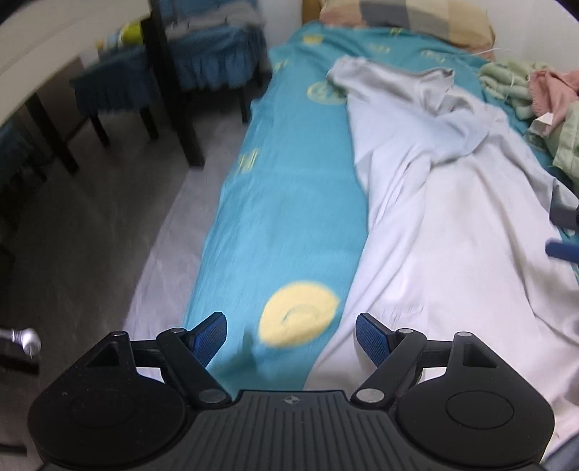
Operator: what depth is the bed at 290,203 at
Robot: 0.272 m
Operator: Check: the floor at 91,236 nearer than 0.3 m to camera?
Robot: no
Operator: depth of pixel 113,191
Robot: 0.854 m
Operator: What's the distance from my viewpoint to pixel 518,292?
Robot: 0.194 m
